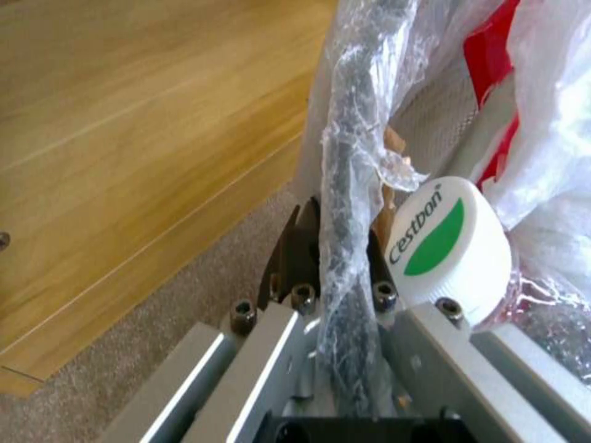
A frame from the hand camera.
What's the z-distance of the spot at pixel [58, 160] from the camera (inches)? about 11.0 inches
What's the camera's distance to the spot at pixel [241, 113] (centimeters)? about 35.8 centimeters
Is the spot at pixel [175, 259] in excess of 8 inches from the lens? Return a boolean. true
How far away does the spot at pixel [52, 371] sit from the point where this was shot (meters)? about 0.284 meters
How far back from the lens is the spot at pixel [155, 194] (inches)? about 11.5 inches
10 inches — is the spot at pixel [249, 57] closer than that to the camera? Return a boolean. false
